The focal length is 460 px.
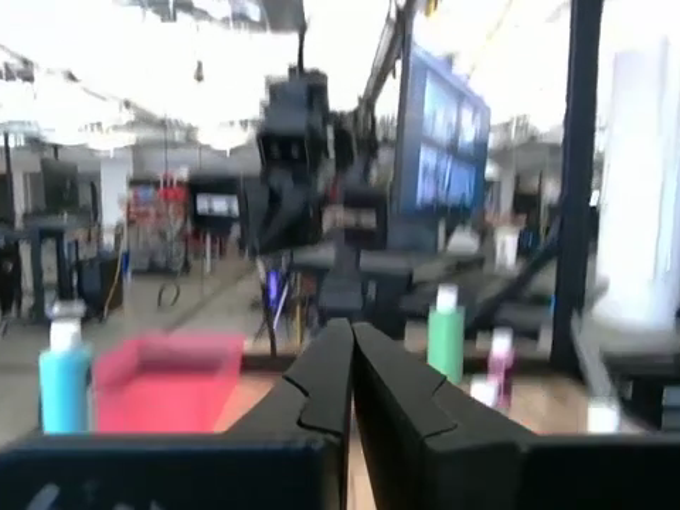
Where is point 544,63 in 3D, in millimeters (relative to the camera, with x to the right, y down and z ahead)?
(1396, -1316, 3240)

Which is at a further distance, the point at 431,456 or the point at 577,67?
the point at 577,67

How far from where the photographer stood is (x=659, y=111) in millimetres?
2319

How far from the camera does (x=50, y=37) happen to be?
327.4cm

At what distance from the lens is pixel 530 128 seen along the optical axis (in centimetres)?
331.8

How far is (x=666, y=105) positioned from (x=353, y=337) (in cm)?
281.1

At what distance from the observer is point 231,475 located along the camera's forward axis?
35mm

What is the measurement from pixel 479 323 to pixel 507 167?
2.832m

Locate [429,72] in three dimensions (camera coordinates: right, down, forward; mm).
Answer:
(190, -389, 996)

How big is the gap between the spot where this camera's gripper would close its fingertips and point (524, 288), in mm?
846

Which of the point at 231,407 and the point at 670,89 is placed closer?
the point at 231,407

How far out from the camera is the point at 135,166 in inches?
144.36

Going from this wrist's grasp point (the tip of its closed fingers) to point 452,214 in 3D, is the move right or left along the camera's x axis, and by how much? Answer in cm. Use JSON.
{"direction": "right", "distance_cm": 27.1}

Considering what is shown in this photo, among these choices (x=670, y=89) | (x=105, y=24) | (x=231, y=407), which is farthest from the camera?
(x=105, y=24)

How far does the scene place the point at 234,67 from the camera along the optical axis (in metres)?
3.527

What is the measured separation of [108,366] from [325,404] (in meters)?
0.561

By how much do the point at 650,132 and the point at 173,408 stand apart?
2.645 meters

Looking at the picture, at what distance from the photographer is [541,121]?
3.319 meters

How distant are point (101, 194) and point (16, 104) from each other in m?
0.956

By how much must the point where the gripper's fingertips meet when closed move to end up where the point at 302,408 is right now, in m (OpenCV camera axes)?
(-0.008, 0.002, -0.046)

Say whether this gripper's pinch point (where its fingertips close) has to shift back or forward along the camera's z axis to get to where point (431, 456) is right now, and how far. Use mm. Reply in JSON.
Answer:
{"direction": "back", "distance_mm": 53}

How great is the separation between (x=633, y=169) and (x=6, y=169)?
4.473 m

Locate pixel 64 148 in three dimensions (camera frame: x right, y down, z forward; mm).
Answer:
(-2290, -888, 3645)

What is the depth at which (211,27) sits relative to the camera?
130.52 inches

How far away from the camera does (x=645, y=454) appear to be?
0.119ft

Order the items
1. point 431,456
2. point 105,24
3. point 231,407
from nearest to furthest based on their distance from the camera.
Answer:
point 431,456 → point 231,407 → point 105,24

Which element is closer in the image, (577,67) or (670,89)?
(577,67)
